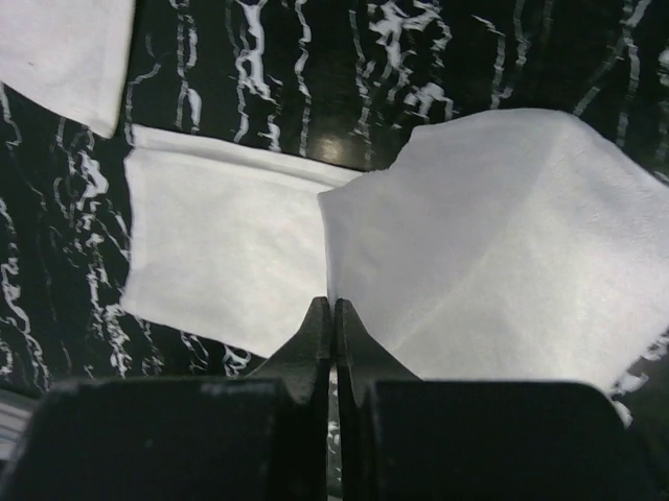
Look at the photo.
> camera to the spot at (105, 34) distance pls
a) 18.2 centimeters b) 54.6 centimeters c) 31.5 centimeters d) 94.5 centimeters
c
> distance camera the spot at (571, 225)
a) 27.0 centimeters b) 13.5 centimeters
a
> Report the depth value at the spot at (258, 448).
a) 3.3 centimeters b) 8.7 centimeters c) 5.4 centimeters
a
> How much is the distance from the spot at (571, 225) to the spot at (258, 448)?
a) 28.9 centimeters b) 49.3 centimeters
a
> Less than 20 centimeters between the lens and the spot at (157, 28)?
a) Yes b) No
b
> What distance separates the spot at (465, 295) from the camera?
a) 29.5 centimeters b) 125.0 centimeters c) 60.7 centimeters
a
